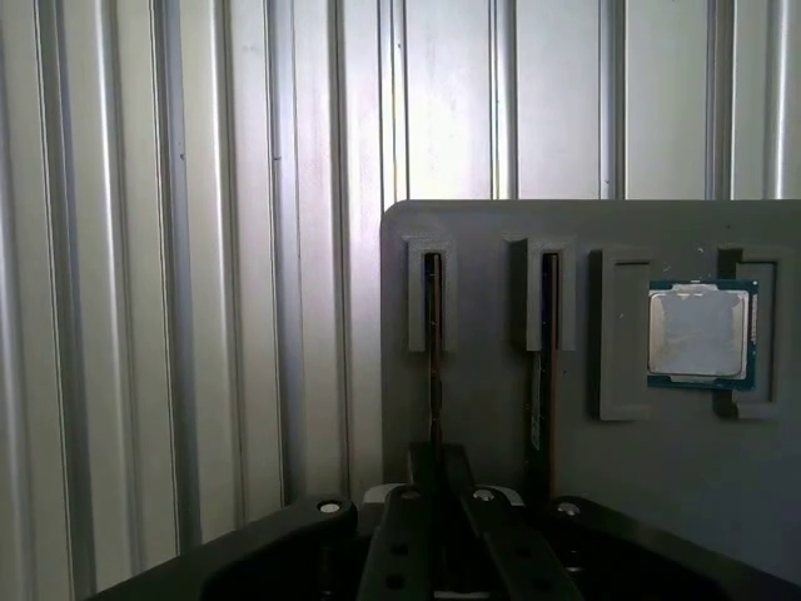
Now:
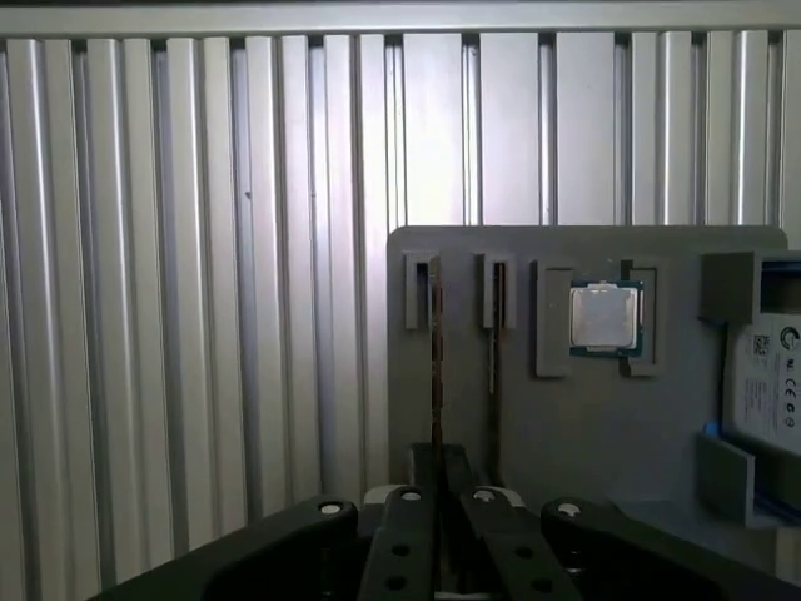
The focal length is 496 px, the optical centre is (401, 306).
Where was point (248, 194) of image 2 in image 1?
[181, 153]
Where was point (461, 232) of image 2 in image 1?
[487, 209]
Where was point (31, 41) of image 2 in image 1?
out of view
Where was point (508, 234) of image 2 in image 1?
[557, 212]
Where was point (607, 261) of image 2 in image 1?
[699, 250]
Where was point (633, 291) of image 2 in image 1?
[743, 294]
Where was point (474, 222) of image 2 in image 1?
[505, 195]
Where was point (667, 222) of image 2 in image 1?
[781, 196]
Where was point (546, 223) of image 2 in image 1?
[606, 197]
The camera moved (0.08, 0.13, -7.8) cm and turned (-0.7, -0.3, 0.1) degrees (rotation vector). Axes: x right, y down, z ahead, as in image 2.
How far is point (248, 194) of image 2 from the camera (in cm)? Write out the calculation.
In image 1: (181, 153)
Lens distortion: small
Corrected for the turn = (181, 153) rotated by (0.7, 0.3, -0.1) degrees = (183, 147)
Parallax in x = 183 - 248 = -65 px
Pixels from centre = 183 - 401 = -218 px
Depth = (focal length * move right - pixels from centre * move ahead) / parallax = (496 * 0.08 - (-218) * (-7.8)) / (-65) = (39.68 - 1700.4) / (-65) = -1660.72 / (-65) = 25.5 cm
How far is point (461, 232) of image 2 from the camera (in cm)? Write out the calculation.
In image 1: (487, 209)
Lens distortion: small
Corrected for the turn = (487, 209) rotated by (0.7, 0.3, -0.1) degrees = (490, 202)
Parallax in y = 202 - 232 = -30 px
Pixels from centre = 202 - 306 = -104 px
Depth = (focal length * move down - pixels from centre * move ahead) / parallax = (496 * 0.13 - (-104) * (-7.8)) / (-30) = (64.48 - 811.2) / (-30) = -746.72 / (-30) = 24.9 cm
